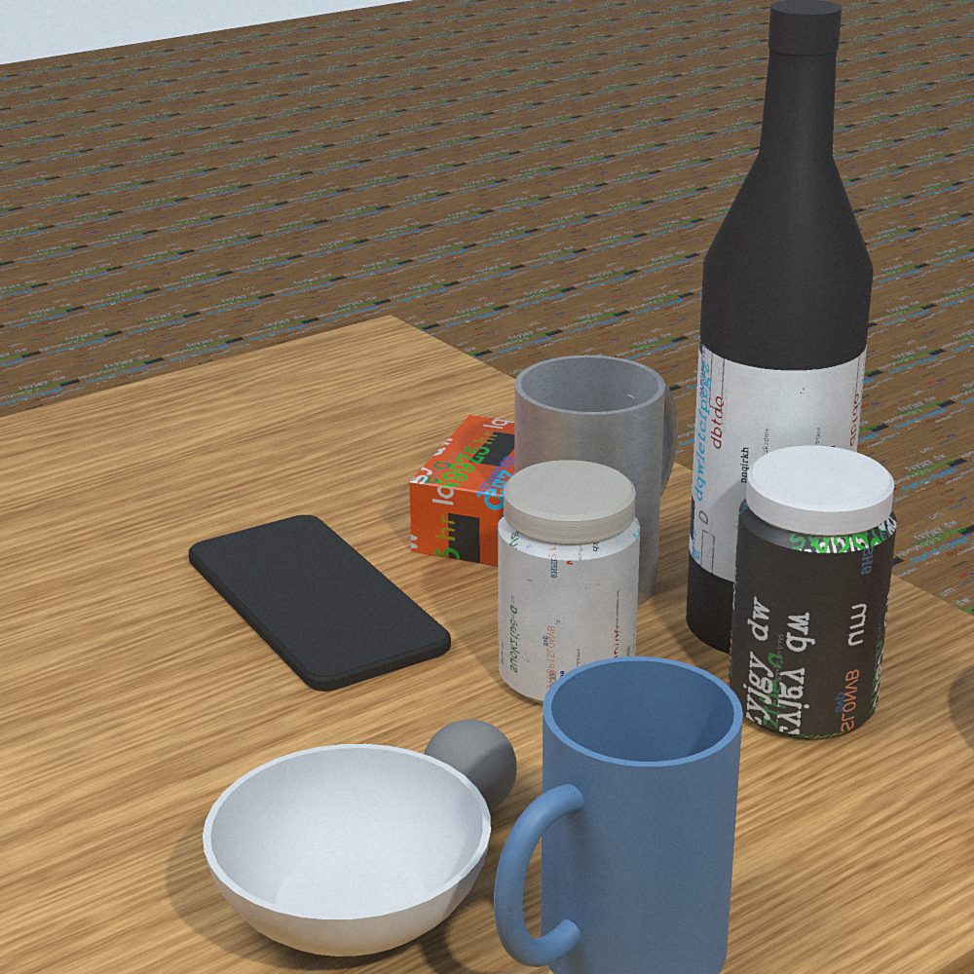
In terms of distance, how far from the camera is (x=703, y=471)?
2.828ft

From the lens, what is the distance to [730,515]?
855 millimetres

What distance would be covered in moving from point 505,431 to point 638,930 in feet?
1.342

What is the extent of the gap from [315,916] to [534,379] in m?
0.348

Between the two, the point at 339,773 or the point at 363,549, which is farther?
the point at 363,549

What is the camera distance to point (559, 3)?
19.531 feet

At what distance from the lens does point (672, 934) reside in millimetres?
656

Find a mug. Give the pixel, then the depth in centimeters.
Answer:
(629, 823), 63.3 centimeters

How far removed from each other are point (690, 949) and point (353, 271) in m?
3.104

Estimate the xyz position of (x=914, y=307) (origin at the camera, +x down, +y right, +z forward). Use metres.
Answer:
(-0.340, 0.809, 3.492)

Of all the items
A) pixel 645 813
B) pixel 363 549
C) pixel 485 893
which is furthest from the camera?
pixel 363 549

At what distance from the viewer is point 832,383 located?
821 millimetres

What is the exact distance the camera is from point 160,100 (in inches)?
192.36

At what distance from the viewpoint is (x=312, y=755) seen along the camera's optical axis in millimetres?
747

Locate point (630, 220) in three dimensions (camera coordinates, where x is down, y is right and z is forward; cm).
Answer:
(-57.3, 30.9, 396.6)

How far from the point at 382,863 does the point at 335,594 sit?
21.2cm

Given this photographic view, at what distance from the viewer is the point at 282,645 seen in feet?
2.889

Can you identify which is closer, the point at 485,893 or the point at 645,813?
the point at 645,813
